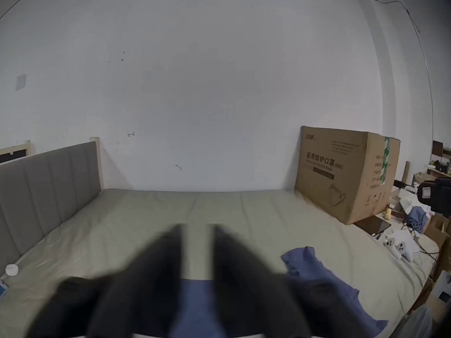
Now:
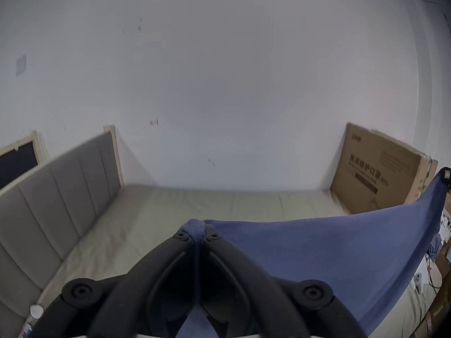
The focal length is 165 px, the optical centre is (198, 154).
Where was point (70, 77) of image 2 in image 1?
[66, 97]
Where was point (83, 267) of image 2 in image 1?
[62, 239]
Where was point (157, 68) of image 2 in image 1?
[134, 92]
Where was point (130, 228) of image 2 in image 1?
[106, 215]
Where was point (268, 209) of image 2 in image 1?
[227, 203]
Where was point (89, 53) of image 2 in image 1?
[83, 79]
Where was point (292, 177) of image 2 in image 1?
[251, 178]
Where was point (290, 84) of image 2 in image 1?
[238, 98]
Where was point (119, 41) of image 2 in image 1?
[106, 71]
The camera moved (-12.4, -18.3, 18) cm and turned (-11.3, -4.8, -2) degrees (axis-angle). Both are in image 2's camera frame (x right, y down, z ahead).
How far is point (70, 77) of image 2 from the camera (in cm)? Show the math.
Match in image 1: (66, 97)
Lens distortion: too large to triangulate
Estimated depth: about 77.4 cm
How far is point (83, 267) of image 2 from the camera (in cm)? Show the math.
Match in image 1: (62, 239)
Lens distortion: too large to triangulate
Estimated depth: about 42.2 cm
